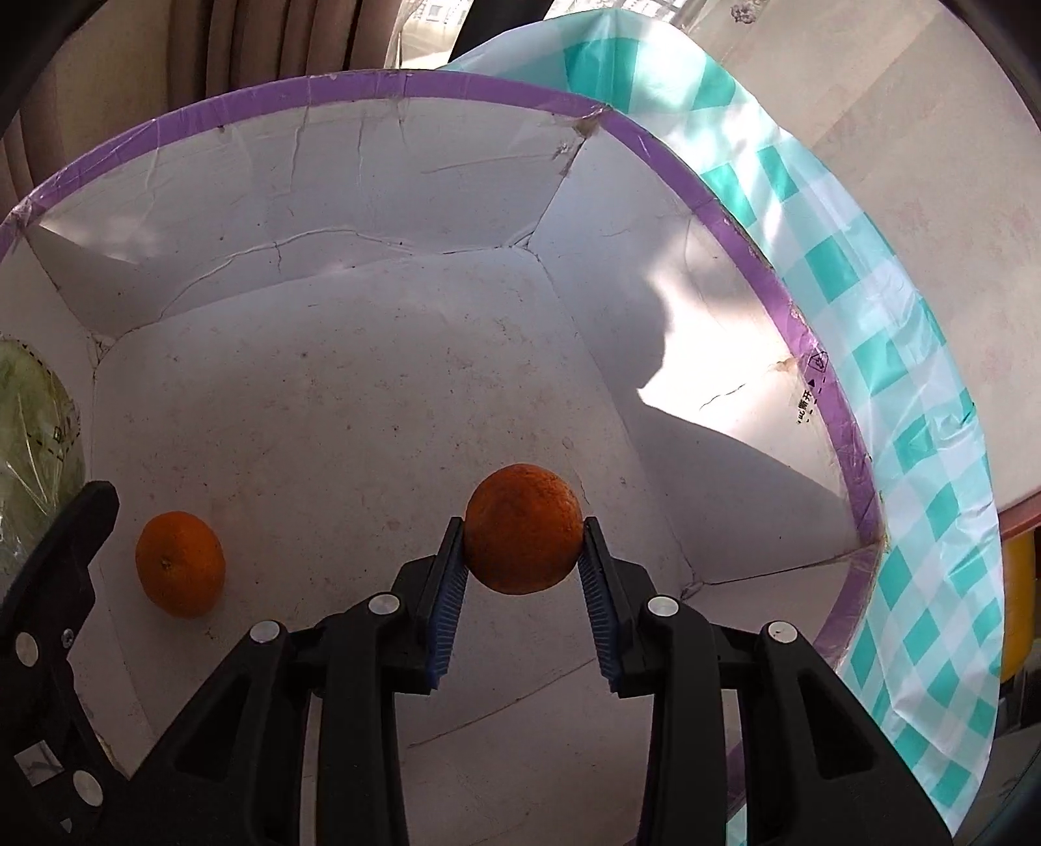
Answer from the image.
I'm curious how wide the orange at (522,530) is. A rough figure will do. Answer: 3 cm
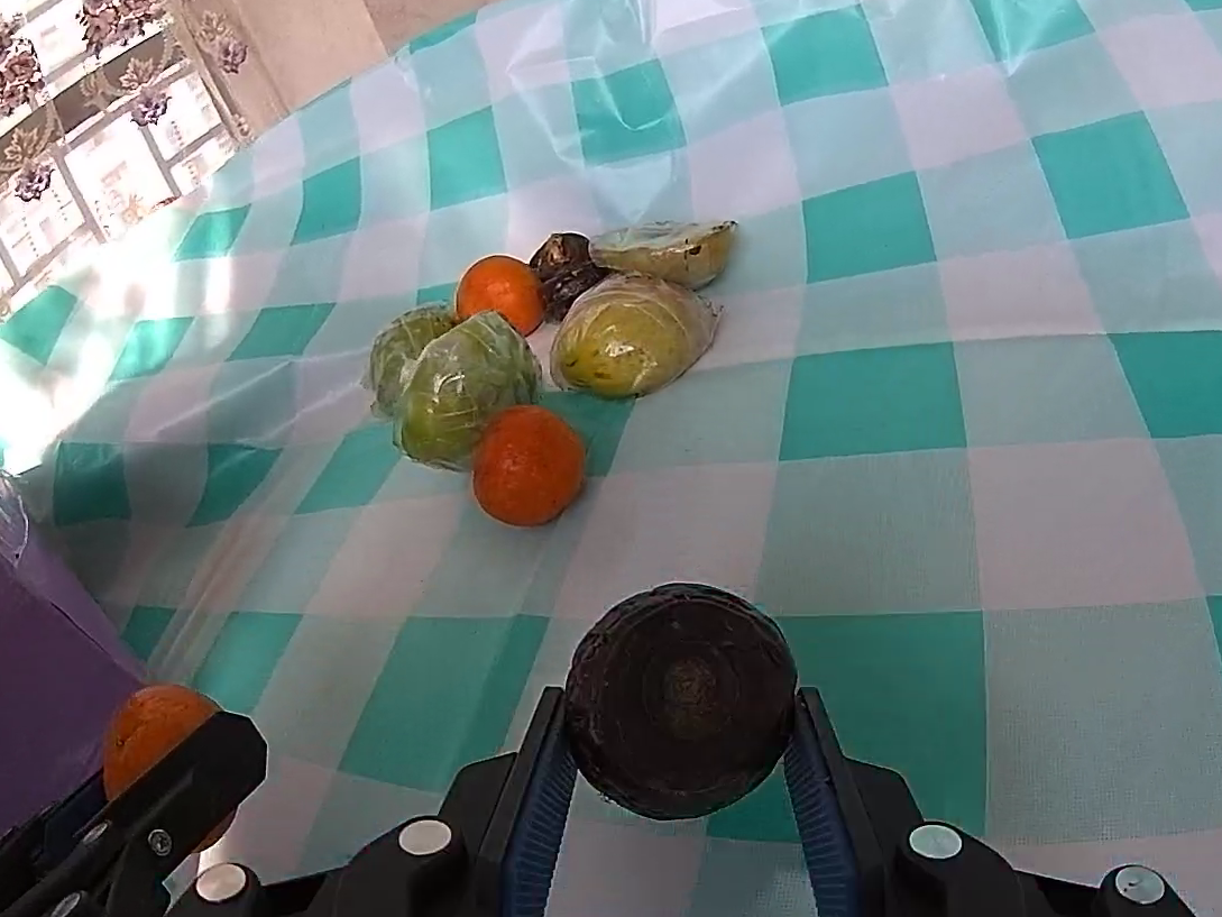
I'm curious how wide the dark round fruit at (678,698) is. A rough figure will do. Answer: 4 cm
